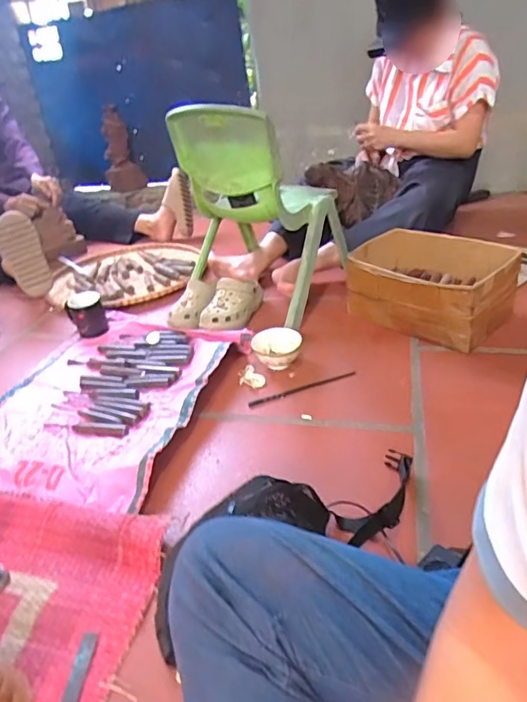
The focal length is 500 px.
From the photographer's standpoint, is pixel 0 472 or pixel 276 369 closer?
pixel 0 472

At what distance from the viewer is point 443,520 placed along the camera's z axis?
71.5 cm

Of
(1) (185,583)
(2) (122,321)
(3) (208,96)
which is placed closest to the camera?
(1) (185,583)

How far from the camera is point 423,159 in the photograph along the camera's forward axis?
1.497 meters

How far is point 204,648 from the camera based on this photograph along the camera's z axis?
378 mm

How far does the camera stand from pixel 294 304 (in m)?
1.195

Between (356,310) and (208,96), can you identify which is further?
(208,96)

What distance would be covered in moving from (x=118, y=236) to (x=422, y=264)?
3.941 feet

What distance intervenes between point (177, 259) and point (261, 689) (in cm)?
142.3

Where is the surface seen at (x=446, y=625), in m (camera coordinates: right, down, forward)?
(0.110, 0.166, 0.303)

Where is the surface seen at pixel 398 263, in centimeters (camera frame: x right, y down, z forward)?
(34.8, -22.5, 129.3)

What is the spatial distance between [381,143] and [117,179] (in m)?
1.343

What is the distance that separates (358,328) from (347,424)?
31.7cm

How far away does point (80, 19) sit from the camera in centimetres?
203.9

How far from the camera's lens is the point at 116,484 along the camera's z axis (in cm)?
80.0

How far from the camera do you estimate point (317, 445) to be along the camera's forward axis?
86.7 cm

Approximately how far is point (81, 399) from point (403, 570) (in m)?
0.794

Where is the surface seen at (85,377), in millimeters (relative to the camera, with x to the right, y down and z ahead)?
(-395, 58, 1112)

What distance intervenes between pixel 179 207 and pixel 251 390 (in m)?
1.033

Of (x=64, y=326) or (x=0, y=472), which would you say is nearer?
(x=0, y=472)

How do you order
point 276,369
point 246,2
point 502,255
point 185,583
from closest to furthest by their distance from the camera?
point 185,583, point 276,369, point 502,255, point 246,2

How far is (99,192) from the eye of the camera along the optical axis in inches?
93.01

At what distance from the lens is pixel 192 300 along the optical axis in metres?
1.247
